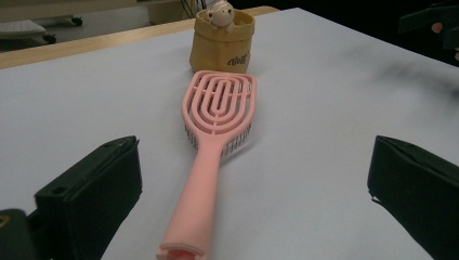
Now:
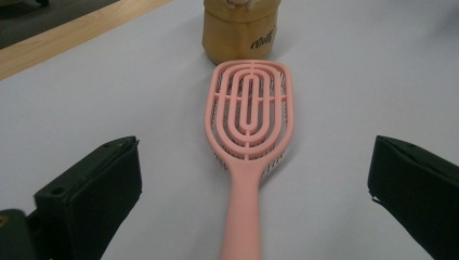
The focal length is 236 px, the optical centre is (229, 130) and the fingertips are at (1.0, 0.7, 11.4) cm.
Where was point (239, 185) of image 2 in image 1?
[203, 152]
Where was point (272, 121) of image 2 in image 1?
[237, 109]
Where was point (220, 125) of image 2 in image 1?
[195, 108]
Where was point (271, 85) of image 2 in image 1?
[240, 87]
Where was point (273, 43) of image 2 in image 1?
[247, 67]
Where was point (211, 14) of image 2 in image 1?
[199, 35]
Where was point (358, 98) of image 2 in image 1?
[315, 112]
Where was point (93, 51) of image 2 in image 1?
[95, 58]
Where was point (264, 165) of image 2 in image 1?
[227, 138]
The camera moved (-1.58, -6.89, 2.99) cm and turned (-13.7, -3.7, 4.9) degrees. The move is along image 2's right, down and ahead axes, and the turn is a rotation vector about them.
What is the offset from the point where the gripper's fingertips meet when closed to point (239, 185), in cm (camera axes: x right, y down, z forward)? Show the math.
Match in image 1: (203, 152)
Lens distortion: small
Without the rotation = (203, 152) rotated by (13.7, 3.7, -4.9) degrees = (218, 97)
Shift in y = 97 - 185 = -88 px
Pixels from centre = 97 - 130 = -33 px
Depth = (focal length × move down - pixels from centre × move ahead) / shift = (236 × (-6.89) - (-33) × 2.99) / (-88) = (-1626.04 - (-98.67)) / (-88) = -1527.37 / (-88) = 17.4 cm
Right of the camera = (x - centre x) × depth / focal length = (239 - 229) × 17.4 / 236 = 0.7 cm
Down from the camera = (y - centre y) × depth / focal length = (185 - 130) × 17.4 / 236 = 4.1 cm
From the fingertips = (right, down, depth) - fingertips = (0.7, 4.1, 17.4) - (1.0, 0.7, 11.4) = (-0.3, 3.4, 6.0) cm
Between the fingers? no
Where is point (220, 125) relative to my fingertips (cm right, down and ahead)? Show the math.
Match in image 1: (195, 108)
Lens distortion: small
Without the rotation = (195, 108) rotated by (13.7, 3.7, -4.9) degrees = (205, 52)
Shift in y = 52 - 125 = -73 px
Pixels from centre = 52 - 130 = -78 px
Depth = (focal length × move down - pixels from centre × move ahead) / shift = (236 × (-6.89) - (-78) × 2.99) / (-73) = (-1626.04 - (-233.22)) / (-73) = -1392.82 / (-73) = 19.1 cm
Right of the camera = (x - centre x) × depth / focal length = (220 - 229) × 19.1 / 236 = -0.7 cm
Down from the camera = (y - centre y) × depth / focal length = (125 - 130) × 19.1 / 236 = -0.4 cm
From the fingertips = (right, down, depth) - fingertips = (-0.7, -0.4, 19.1) - (1.0, 0.7, 11.4) = (-1.7, -1.1, 7.7) cm
Between the fingers? no
